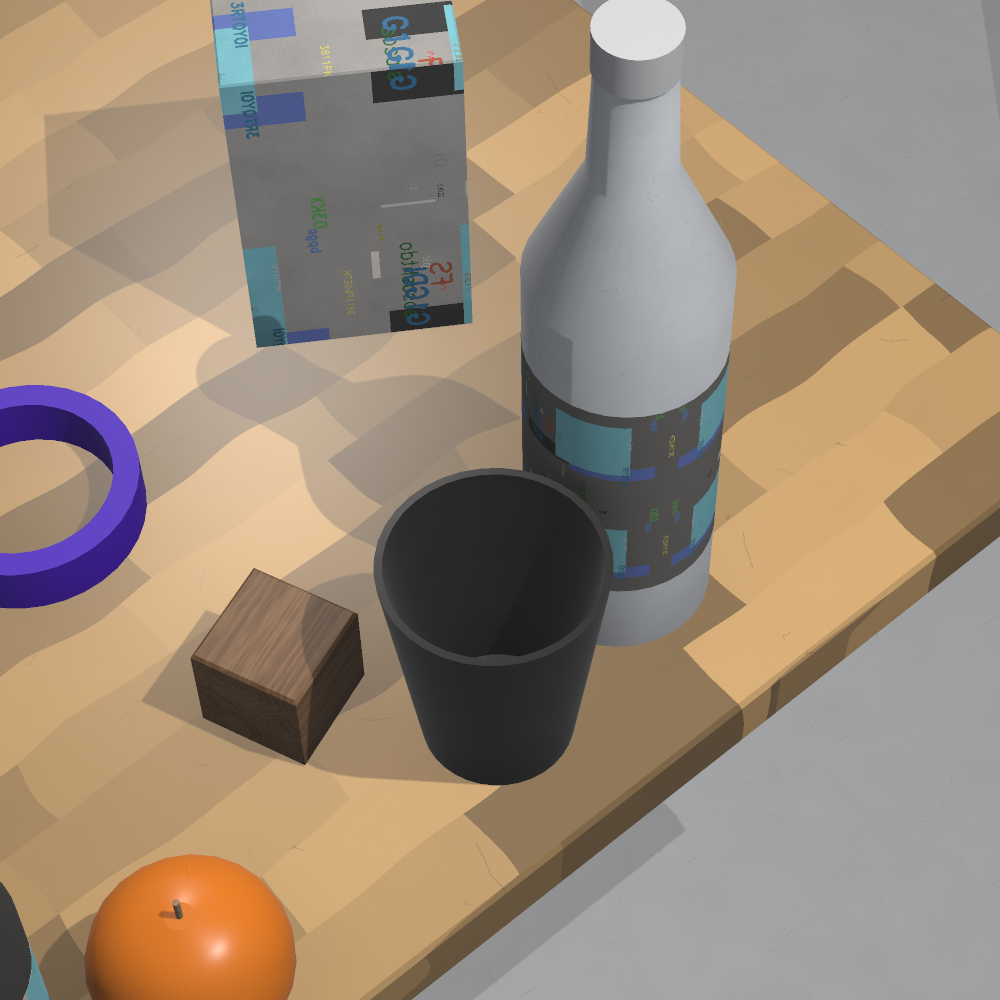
the bottle near <632, 330> observed depth (inches) = 33.8
range the cube near <278, 665> to the spot at pixel <510, 311> (inches) = 9.3
estimated depth of the spot at pixel <364, 303> (inches) = 43.0
estimated 3D distance, the cup near <495, 600> to the bottle near <632, 330> (inches) = 6.5
the spot at pixel <612, 333> vs the box near <346, 164> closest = spot at pixel <612, 333>
